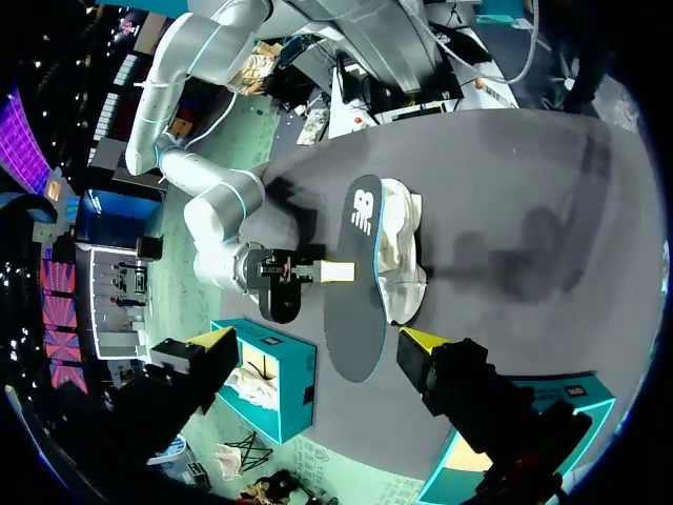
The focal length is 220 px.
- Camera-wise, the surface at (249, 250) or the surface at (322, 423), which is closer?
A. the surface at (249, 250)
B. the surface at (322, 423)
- A
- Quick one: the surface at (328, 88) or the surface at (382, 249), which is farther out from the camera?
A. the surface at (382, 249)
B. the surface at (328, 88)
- B
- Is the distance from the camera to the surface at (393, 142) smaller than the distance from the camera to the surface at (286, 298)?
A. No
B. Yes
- A
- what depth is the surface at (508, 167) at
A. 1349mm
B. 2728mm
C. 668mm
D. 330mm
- D
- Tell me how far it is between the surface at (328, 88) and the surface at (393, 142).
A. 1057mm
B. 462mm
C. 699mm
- A
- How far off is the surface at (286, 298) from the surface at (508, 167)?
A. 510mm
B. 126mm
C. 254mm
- A
